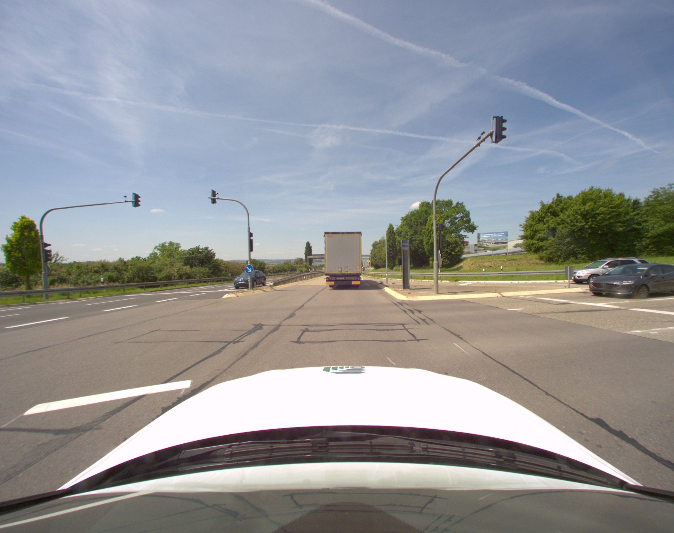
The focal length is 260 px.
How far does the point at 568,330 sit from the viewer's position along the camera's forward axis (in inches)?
233

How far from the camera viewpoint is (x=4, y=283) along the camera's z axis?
76.6ft

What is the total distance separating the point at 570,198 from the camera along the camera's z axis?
34099mm

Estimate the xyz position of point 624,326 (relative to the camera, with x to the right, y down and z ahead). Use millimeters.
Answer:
(7071, 1452, 6259)

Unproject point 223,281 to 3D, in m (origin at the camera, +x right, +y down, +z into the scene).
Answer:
(-17.40, 2.24, 40.14)

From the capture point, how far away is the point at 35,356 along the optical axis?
15.9 ft

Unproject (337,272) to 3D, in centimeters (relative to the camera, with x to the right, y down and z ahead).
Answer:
(4, 37, 1743)

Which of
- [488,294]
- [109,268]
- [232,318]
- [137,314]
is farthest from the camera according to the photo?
[109,268]

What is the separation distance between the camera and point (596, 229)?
30025mm

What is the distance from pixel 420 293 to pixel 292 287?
11.2 metres

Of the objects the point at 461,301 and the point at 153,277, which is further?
the point at 153,277

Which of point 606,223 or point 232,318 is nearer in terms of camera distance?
point 232,318

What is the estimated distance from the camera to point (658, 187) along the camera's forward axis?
3053 cm

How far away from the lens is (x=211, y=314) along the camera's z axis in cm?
901

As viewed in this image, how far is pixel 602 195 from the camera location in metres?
29.8

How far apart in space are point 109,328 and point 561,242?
41.6m

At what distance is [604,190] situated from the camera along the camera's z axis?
3236 centimetres

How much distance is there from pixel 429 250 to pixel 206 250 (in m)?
33.0

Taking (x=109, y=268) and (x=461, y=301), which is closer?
(x=461, y=301)

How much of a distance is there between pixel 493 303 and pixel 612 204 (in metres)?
31.7

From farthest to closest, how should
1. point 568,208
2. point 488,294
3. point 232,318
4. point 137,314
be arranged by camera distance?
point 568,208, point 488,294, point 137,314, point 232,318

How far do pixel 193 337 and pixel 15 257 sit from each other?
915 inches

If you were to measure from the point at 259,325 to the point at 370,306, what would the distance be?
4600mm
